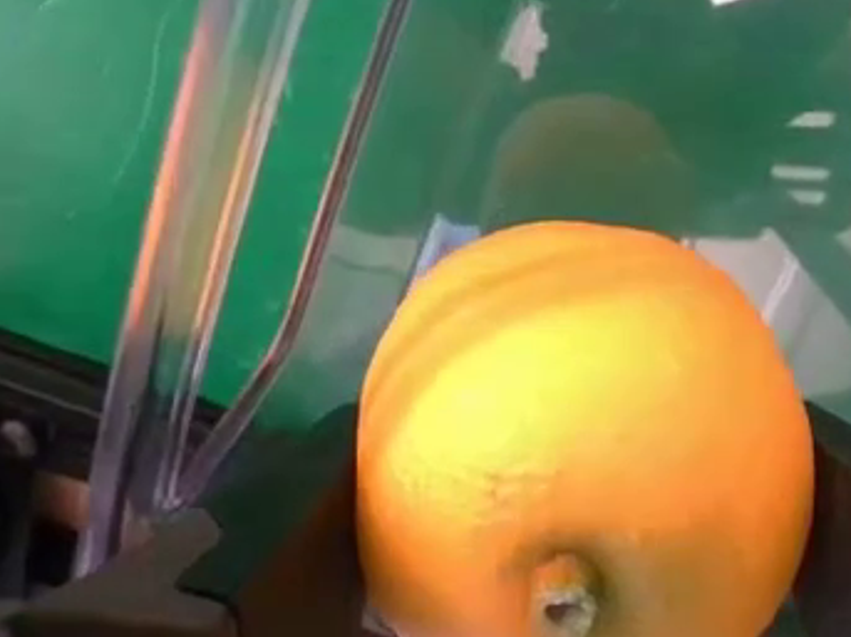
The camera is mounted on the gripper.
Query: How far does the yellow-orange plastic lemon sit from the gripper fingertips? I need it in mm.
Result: 33 mm
